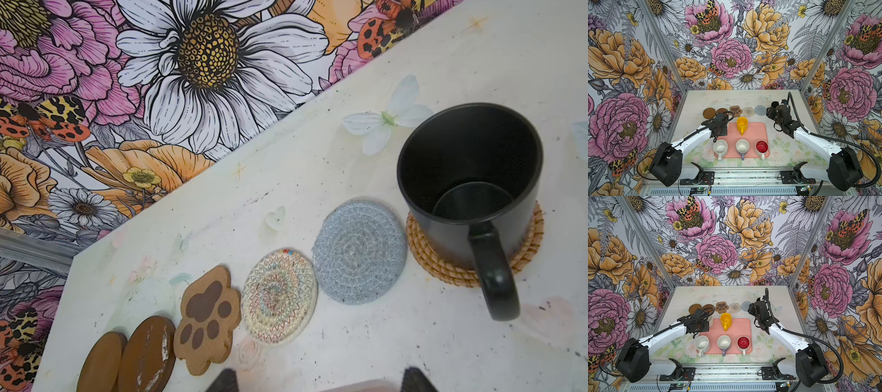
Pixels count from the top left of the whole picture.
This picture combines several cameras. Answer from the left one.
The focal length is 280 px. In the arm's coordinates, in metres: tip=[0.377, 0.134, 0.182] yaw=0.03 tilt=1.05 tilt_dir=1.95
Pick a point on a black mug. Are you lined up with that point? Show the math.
Black mug: pixel (468, 181)
Going straight down, the gripper lands at: (427, 382)
Offset right in the picture ≈ 0.065 m
Offset up in the picture ≈ 0.147 m
Picture right, in the arm's axes = (cos(yaw), sin(yaw)) = (cos(0.03), sin(0.03)) = (1.000, 0.030)
Picture up, in the arm's axes = (-sin(yaw), cos(yaw)) = (-0.030, 1.000)
Move = offset right × picture right + offset up × picture up = 0.065 × (1.000, 0.030) + 0.147 × (-0.030, 1.000) = (0.061, 0.149) m
Goal = tip + move = (0.377, 0.134) + (0.061, 0.149) = (0.438, 0.283) m
Distance to move = √(0.061² + 0.149²) = 0.161 m
Lined up (within 0.02 m)? 0.161 ≥ 0.02, so no
